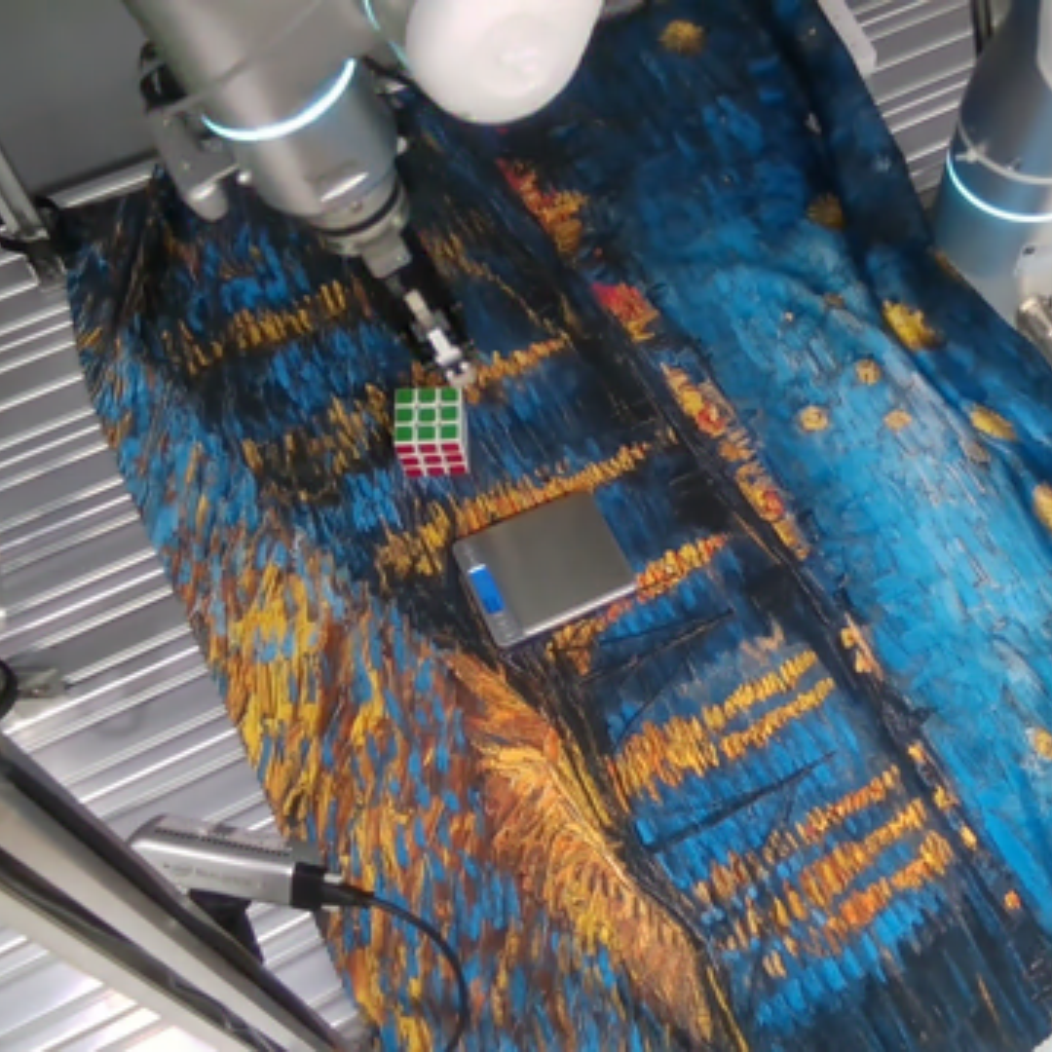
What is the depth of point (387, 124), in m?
0.843
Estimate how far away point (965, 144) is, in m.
1.068
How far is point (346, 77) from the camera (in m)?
0.802
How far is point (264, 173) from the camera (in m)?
0.811
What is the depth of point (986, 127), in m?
1.033
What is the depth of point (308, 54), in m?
0.755
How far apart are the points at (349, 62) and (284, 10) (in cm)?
8.2
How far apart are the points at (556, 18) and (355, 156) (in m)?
0.194
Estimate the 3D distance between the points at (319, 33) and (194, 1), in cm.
7.9
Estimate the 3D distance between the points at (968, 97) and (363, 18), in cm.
51.4
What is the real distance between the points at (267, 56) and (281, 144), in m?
0.061
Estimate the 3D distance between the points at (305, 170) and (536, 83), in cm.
18.2
